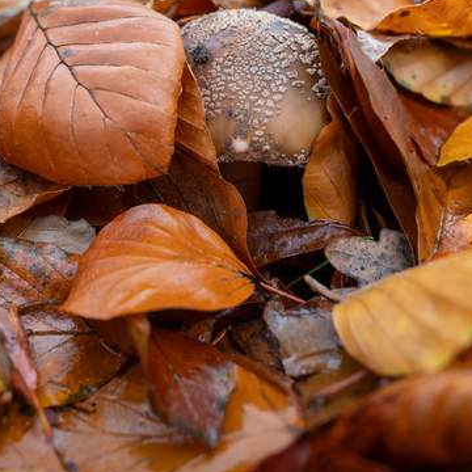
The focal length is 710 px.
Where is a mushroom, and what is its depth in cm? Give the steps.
Pixel: (257, 88)
Edges: (231, 12), (283, 164)
Apparent span = sqrt((283 - 231)^2 + (164 - 12)^2) = 161 px
True span ≈ 6.0 cm
Depth = focal length * true span / apparent span = 710 * 6.0 / 161 = 26.5 cm
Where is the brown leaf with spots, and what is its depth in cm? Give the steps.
Pixel: (89, 93)
Edges: (5, 159), (173, 25)
Apparent span = sqrt((173 - 5)^2 + (159 - 25)^2) = 215 px
True span ≈ 7.3 cm
Depth = focal length * true span / apparent span = 710 * 7.3 / 215 = 24.1 cm
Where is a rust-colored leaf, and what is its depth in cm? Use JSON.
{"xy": [165, 458], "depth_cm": 19.9}
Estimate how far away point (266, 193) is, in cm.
30.7
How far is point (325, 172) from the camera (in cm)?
26.1
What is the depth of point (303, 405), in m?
0.20
